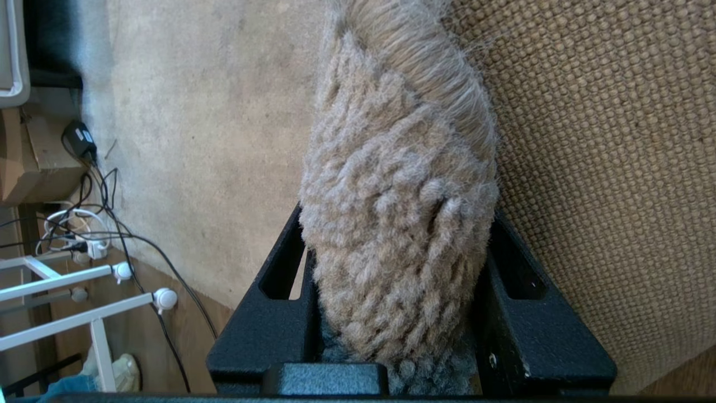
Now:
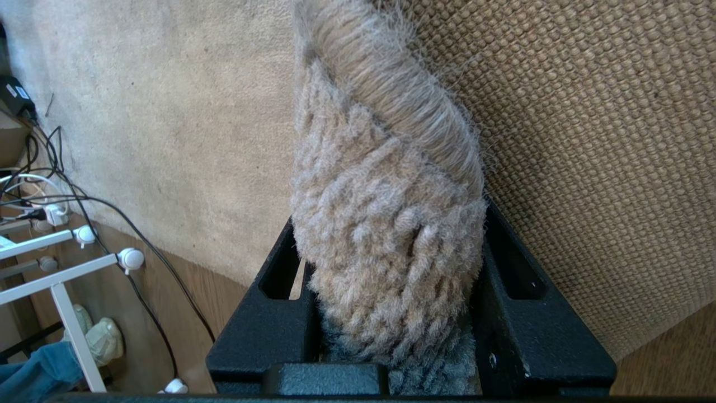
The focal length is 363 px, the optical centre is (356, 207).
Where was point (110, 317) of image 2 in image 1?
[131, 354]
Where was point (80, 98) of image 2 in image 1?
[140, 145]
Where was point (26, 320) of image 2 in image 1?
[44, 352]
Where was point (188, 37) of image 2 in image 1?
[252, 104]
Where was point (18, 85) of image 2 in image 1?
[85, 130]
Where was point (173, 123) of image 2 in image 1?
[226, 175]
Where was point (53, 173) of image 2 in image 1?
[102, 210]
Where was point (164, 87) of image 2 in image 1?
[222, 143]
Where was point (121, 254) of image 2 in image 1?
[156, 293]
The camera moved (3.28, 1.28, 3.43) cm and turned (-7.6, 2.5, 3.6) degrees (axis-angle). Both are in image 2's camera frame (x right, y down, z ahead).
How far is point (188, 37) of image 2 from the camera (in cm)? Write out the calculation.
In image 1: (252, 104)
Lens distortion: small
With the camera's turn undone = (252, 104) rotated by (7.6, -2.5, -3.6) degrees = (221, 56)
Shift in x = 221 - 188 = 33 px
Pixels from centre = 221 - 356 = -135 px
Depth = (focal length * move right - pixels from centre * move ahead) / shift = (363 * 3.28 - (-135) * 3.43) / 33 = (1190.64 - (-463.05)) / 33 = 1653.69 / 33 = 50.1 cm
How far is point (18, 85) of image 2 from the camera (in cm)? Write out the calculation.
In image 1: (85, 130)
Lens distortion: small
With the camera's turn undone = (85, 130) rotated by (7.6, -2.5, -3.6) degrees = (43, 93)
Shift in x = 43 - 18 = 25 px
Pixels from centre = 43 - 356 = -313 px
Depth = (focal length * move right - pixels from centre * move ahead) / shift = (363 * 3.28 - (-313) * 3.43) / 25 = (1190.64 - (-1073.59)) / 25 = 2264.23 / 25 = 90.6 cm
